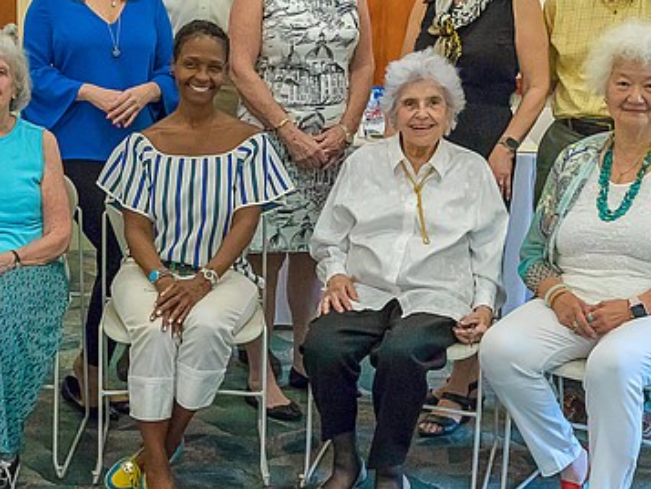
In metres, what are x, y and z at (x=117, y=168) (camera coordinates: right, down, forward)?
(-0.57, -0.21, 2.93)

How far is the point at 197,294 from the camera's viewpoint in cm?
279

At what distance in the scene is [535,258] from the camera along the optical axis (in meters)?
2.83

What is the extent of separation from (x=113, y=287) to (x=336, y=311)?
612 millimetres

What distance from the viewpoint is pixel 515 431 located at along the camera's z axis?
3.35 m

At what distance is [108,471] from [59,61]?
1.19 meters

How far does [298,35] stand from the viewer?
311cm

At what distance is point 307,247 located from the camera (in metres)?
3.29

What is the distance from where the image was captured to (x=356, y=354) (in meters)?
2.71

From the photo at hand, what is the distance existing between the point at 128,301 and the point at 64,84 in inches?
27.7

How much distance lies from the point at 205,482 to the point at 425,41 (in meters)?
1.42

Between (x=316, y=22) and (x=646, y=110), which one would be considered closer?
(x=646, y=110)

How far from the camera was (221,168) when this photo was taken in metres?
2.91

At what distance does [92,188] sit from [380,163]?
2.87 ft

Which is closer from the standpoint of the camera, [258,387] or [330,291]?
[330,291]

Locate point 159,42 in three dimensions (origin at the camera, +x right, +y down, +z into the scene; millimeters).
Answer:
(-497, -604, 3175)

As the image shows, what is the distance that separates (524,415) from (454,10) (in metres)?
1.18

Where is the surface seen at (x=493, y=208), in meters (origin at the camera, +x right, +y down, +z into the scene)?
(0.44, -0.10, 2.87)

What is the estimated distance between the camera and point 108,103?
3040 mm

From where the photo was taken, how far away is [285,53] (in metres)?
3.12
